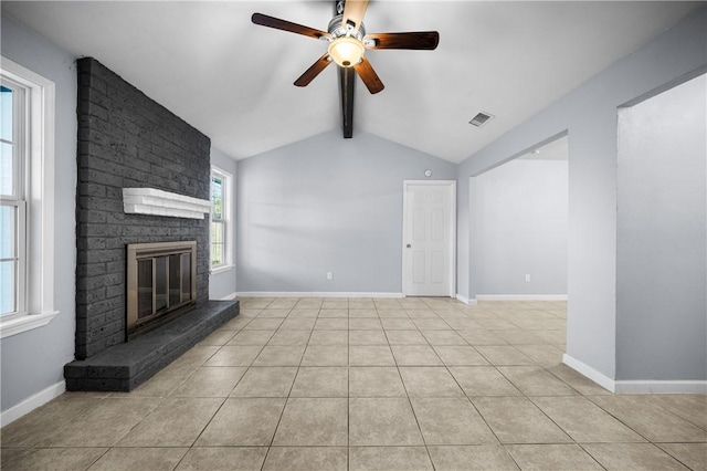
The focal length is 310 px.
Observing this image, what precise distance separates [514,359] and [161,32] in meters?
3.96

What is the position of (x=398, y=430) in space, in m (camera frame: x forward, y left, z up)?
(1.79, -0.26, -1.14)

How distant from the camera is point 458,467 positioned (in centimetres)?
151

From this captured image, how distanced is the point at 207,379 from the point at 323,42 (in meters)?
3.06

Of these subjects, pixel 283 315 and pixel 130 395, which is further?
pixel 283 315

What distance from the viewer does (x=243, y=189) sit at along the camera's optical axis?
5.39m

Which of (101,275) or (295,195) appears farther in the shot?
(295,195)

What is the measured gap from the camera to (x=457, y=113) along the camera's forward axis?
3703mm

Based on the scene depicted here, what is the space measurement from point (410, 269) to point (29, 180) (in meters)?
4.77

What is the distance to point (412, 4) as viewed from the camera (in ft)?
7.11

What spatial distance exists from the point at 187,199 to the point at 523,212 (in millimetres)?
5134

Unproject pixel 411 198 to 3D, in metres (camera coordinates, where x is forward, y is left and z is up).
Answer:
(5.47, -1.04, 0.66)

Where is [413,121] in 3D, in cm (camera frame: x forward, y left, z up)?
(434, -86, 162)

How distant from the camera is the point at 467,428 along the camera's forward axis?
182 cm

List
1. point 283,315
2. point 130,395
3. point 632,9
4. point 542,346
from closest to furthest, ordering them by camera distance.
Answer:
point 632,9
point 130,395
point 542,346
point 283,315

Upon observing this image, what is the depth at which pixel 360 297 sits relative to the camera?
213 inches

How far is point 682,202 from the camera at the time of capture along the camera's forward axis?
7.43 feet

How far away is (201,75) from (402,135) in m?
3.12

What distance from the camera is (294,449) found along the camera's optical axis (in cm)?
164

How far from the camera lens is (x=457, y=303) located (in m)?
5.07

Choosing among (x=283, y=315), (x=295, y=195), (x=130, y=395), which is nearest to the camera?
(x=130, y=395)

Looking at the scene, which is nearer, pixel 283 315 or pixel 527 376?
pixel 527 376

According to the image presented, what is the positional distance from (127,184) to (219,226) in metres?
2.42
